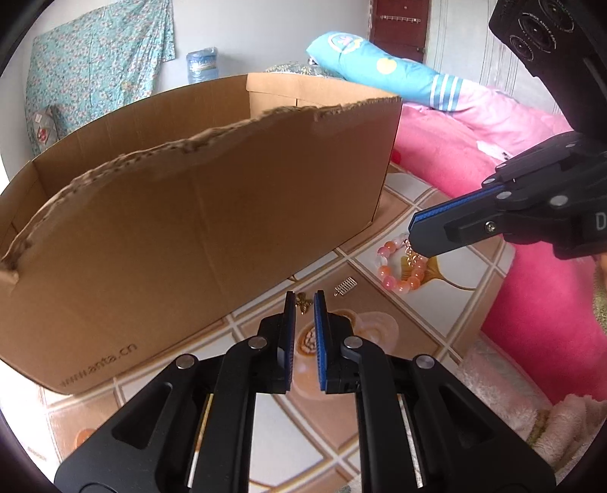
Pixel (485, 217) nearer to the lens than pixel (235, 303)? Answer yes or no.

yes

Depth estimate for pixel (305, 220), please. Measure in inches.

5.2 in

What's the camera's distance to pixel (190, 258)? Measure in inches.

3.6 in

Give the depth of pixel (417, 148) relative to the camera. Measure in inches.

11.2 in

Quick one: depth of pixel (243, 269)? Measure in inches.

4.8 in

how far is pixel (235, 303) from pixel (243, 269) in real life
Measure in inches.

1.2 in

